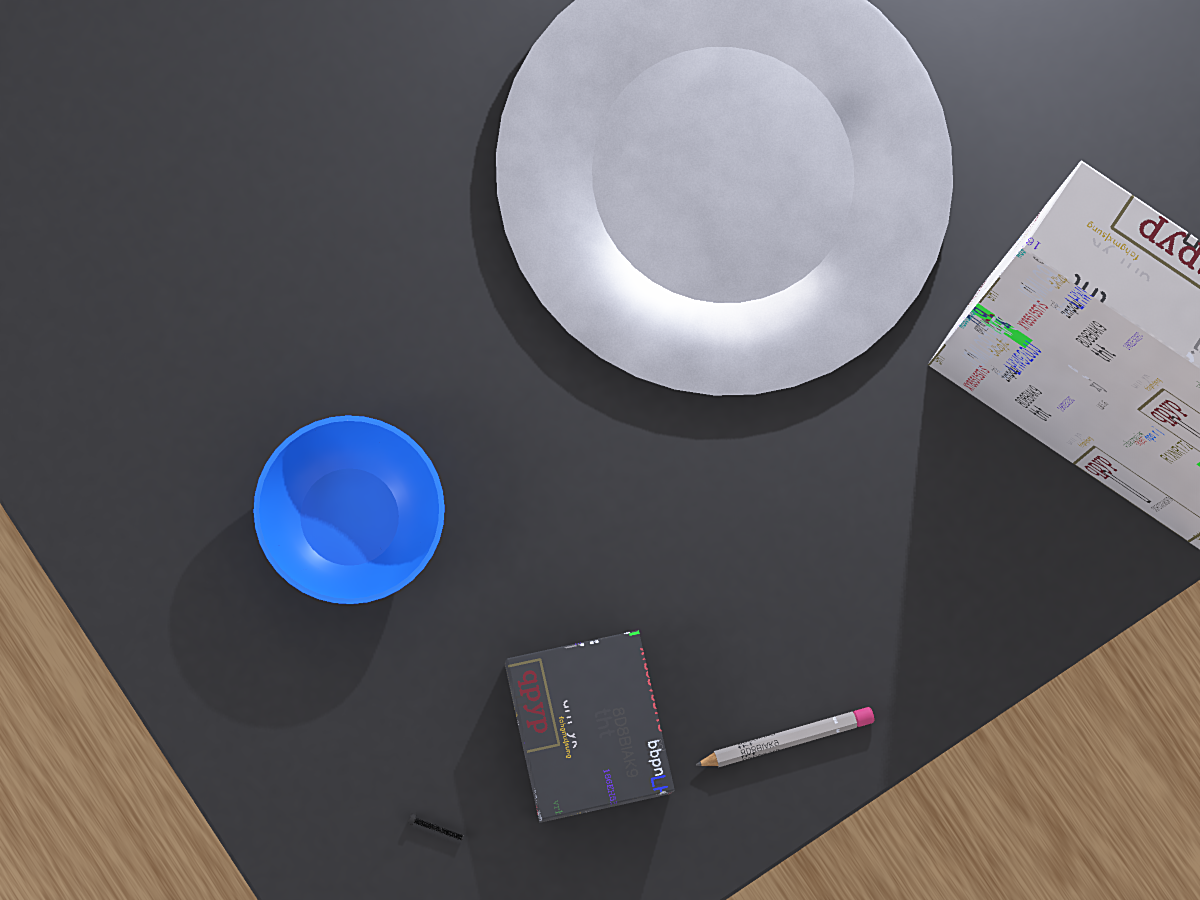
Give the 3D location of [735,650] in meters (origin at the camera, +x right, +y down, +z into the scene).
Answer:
(0.076, 0.113, 2.052)

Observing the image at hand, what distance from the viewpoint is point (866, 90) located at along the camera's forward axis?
2.098 metres

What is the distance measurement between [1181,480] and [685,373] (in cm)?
28.8

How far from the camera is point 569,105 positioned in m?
2.086

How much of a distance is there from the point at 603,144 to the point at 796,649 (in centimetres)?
31.1

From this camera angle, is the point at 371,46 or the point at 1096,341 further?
the point at 371,46

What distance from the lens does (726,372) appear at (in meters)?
2.063

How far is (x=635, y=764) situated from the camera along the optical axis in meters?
2.007

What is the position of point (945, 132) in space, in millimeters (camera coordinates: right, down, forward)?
(199, -183, 2092)

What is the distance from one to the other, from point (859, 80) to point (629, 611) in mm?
336

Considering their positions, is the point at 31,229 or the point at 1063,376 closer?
the point at 1063,376

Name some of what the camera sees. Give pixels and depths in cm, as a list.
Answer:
- plate (724, 185): 209.1 cm
- bolt (433, 827): 202.1 cm

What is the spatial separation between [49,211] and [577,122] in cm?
30.6

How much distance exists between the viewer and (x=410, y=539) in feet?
6.691

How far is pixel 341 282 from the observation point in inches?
81.58

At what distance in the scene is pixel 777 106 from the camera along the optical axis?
2.100 meters

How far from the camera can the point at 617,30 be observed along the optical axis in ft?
6.870
